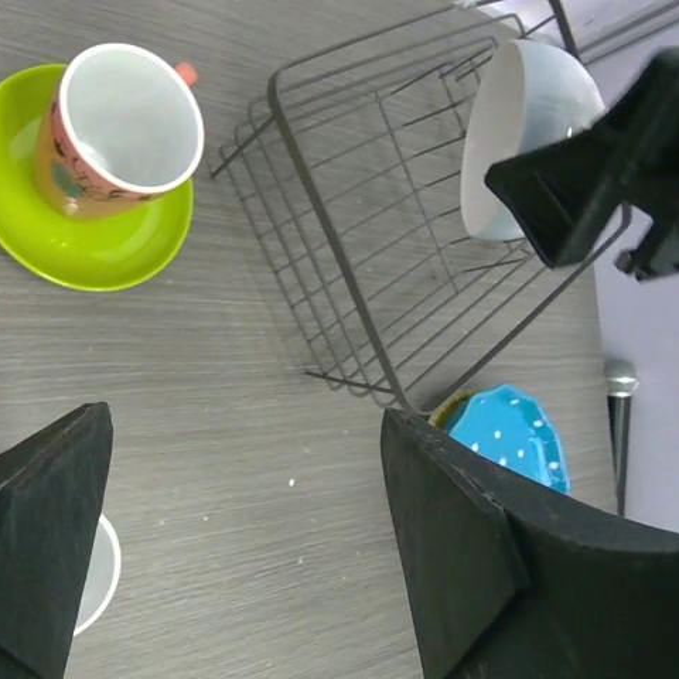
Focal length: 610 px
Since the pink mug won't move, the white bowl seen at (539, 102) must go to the left in the image to meet it.
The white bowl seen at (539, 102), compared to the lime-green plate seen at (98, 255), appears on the right side in the image.
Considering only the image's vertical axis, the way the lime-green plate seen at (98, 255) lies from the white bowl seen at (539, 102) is down.
